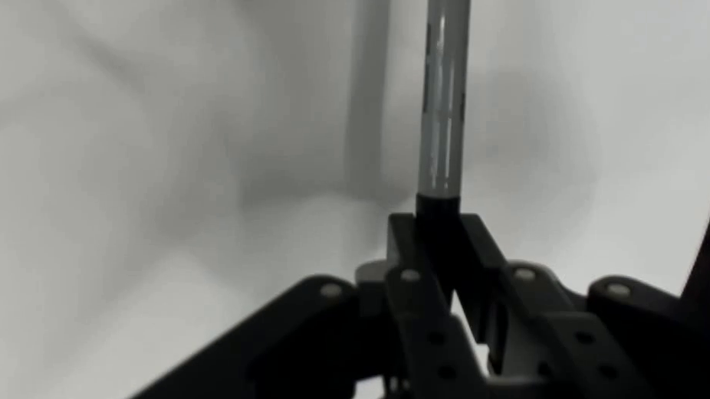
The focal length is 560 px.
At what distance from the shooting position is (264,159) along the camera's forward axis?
20.0 centimetres

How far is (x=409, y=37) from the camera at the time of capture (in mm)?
192

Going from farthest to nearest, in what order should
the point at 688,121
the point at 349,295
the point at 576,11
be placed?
1. the point at 688,121
2. the point at 576,11
3. the point at 349,295

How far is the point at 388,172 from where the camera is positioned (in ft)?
0.686

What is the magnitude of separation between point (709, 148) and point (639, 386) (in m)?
0.175

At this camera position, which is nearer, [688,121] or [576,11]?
[576,11]

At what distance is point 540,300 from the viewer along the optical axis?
0.119m

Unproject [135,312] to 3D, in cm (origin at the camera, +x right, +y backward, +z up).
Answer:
(-8.5, -21.5, -4.4)

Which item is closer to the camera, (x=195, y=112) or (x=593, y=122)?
(x=195, y=112)

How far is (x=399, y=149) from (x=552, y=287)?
93mm

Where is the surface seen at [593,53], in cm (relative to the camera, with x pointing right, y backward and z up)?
(8.5, -20.4, 5.3)

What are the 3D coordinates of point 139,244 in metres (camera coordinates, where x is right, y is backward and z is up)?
(-0.080, -0.205, -0.017)

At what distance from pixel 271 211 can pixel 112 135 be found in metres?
0.061

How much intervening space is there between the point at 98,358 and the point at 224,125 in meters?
0.109

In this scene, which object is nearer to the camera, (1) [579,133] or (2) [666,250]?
(1) [579,133]

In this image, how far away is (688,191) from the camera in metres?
0.231

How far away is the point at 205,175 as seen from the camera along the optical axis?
0.653 feet

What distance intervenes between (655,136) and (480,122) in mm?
70

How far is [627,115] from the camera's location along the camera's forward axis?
0.706 feet

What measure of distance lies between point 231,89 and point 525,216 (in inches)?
4.83

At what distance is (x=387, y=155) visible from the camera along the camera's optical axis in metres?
0.207

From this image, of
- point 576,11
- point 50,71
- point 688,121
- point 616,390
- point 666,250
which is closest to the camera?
point 616,390

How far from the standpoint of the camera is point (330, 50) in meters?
0.189
